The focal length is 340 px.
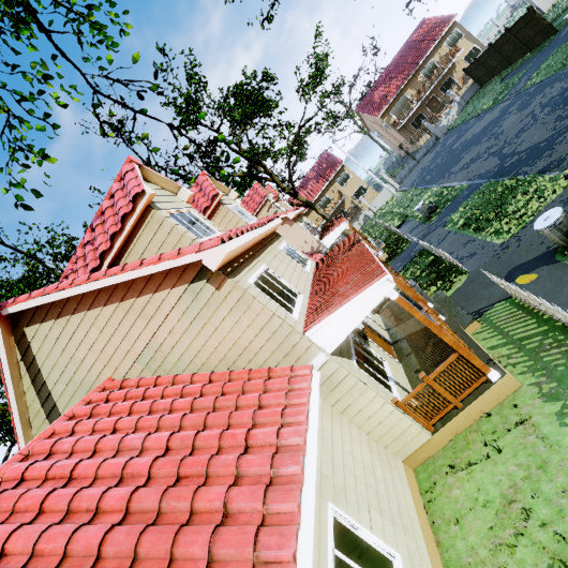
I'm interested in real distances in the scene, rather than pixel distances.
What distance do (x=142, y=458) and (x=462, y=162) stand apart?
80.4 ft

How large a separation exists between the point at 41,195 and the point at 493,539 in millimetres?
10815

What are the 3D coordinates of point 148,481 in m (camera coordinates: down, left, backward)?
(2.72, 1.87, -4.59)

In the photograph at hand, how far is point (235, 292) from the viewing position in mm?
7007

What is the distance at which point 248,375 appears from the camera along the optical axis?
7.02 metres

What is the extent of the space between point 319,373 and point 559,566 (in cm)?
430

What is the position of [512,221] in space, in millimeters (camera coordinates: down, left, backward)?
(-2039, -7510, -11528)

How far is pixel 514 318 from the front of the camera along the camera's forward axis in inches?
328

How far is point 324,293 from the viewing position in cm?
874

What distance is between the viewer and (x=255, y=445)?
4964mm

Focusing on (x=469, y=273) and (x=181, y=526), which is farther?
(x=469, y=273)

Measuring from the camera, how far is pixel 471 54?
141 ft

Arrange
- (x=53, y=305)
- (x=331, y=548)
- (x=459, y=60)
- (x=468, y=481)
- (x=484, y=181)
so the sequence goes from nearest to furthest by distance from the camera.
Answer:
(x=331, y=548)
(x=468, y=481)
(x=53, y=305)
(x=484, y=181)
(x=459, y=60)

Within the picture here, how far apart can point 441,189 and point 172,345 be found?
20.8 metres

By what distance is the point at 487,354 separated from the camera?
7575mm

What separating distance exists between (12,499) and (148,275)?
4.15 meters

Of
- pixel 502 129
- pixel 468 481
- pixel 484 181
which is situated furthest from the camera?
pixel 502 129

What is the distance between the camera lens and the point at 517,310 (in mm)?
8504

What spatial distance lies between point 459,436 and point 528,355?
2227mm

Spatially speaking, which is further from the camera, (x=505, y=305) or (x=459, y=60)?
(x=459, y=60)

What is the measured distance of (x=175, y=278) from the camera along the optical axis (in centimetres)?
707

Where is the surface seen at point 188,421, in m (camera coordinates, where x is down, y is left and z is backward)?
(2.34, 1.63, -5.71)

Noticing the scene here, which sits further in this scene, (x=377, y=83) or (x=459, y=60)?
(x=377, y=83)
